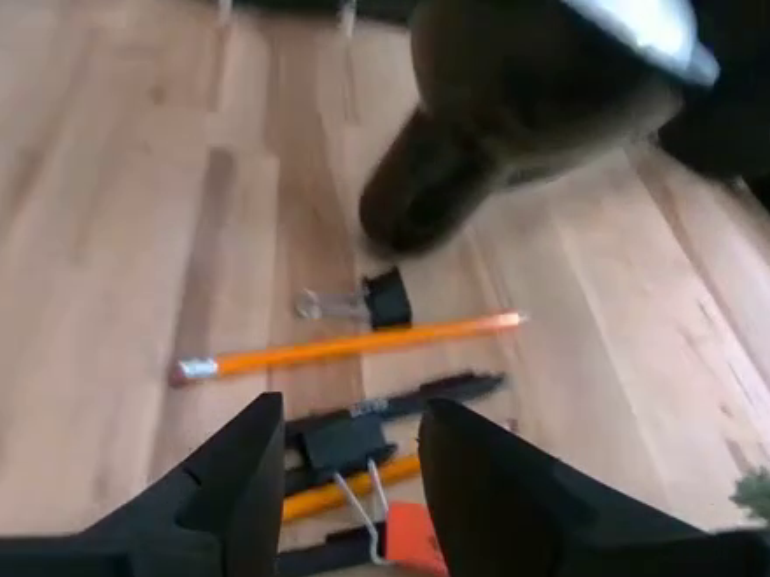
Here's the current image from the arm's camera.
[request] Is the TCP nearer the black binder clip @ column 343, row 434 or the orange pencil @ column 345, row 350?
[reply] black binder clip
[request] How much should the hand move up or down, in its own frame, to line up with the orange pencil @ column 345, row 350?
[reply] down 5.1 cm
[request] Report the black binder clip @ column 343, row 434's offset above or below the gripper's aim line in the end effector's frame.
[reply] down 6.8 cm
